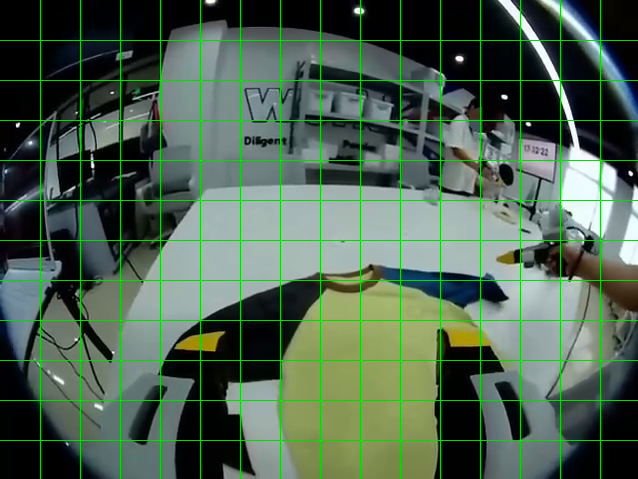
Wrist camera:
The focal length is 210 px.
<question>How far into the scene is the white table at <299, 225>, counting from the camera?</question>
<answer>0.62 m</answer>
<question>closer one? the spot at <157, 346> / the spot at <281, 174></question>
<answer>the spot at <157, 346></answer>
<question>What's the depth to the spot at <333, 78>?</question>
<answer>2.06 m</answer>
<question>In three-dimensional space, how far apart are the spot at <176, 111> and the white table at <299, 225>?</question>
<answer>2.27 m</answer>
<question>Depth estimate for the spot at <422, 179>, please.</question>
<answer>2.33 m</answer>
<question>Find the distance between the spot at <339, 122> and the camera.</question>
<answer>2.53 m</answer>
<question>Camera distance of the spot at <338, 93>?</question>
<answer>1.86 m</answer>
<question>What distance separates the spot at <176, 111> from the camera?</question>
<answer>1.58 m</answer>
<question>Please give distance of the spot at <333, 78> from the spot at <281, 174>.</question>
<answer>1.93 m</answer>
